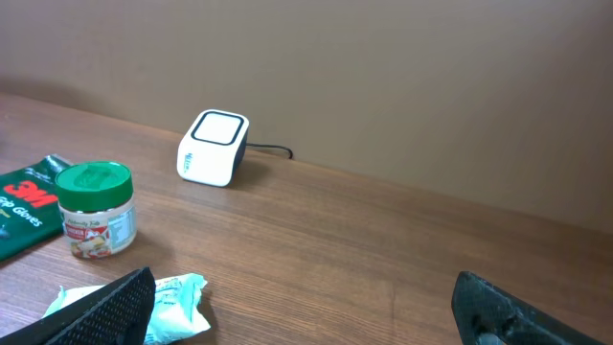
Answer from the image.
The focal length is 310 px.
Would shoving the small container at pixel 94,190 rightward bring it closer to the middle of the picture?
yes
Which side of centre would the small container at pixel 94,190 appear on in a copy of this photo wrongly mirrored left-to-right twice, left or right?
left
